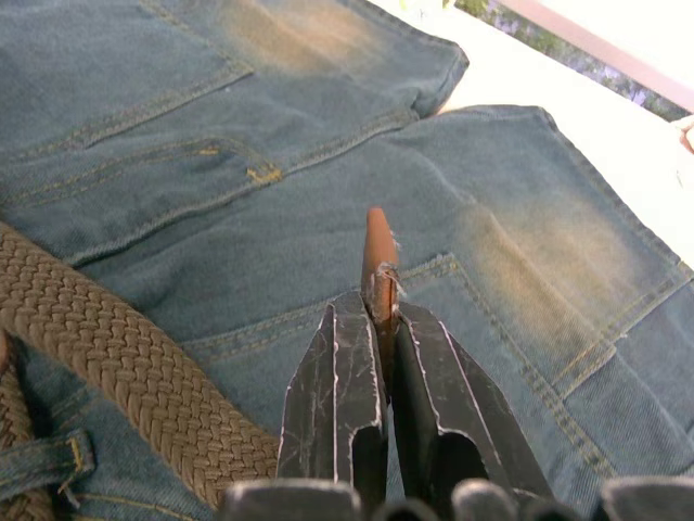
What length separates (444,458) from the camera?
0.06 metres

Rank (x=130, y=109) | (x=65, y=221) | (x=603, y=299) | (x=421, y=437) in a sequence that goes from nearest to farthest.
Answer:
(x=421, y=437)
(x=65, y=221)
(x=130, y=109)
(x=603, y=299)

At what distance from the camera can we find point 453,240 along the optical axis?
0.25m

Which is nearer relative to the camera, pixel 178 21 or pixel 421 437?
pixel 421 437

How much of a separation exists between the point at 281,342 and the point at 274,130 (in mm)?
133

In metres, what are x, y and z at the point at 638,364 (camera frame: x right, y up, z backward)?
(0.173, -0.060, -0.250)

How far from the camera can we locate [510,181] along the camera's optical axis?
31.6 cm

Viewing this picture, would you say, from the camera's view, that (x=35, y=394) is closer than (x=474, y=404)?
No

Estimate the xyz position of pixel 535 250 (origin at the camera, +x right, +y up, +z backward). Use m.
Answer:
(0.124, 0.008, -0.280)

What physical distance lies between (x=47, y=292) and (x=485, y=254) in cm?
21.8

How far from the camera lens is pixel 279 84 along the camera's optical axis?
0.28m

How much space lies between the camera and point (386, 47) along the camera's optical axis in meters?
0.36

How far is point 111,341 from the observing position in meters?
0.13

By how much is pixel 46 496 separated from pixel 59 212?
10.9 cm

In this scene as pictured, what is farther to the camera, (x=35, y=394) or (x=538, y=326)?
(x=538, y=326)

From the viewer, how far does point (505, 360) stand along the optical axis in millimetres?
215

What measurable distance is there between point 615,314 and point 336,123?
21.8 centimetres

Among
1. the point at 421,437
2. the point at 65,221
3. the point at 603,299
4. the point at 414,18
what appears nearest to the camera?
the point at 421,437

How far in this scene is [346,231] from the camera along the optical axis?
0.23 metres

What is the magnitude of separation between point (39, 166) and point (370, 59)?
249 millimetres

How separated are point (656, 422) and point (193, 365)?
236mm

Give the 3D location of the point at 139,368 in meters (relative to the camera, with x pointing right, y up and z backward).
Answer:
(-0.066, -0.033, -0.132)

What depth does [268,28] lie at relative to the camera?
1.069 feet
